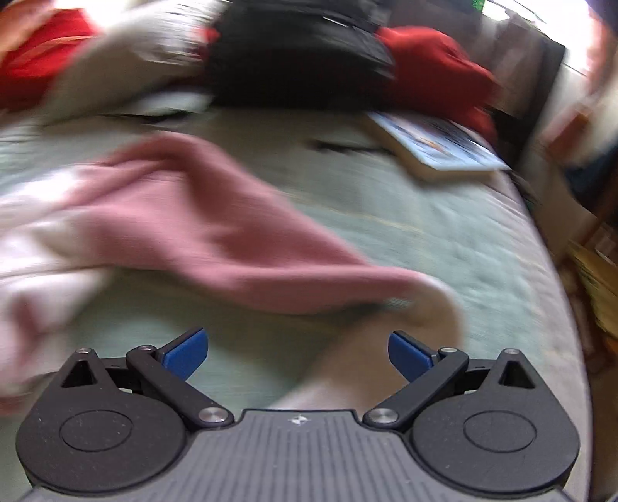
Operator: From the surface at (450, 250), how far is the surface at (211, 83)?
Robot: 45.1 centimetres
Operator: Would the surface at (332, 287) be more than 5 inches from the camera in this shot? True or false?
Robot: true
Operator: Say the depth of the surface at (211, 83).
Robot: 40.5 centimetres
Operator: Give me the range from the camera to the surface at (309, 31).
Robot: 33.4 centimetres
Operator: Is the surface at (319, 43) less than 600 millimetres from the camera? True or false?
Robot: true
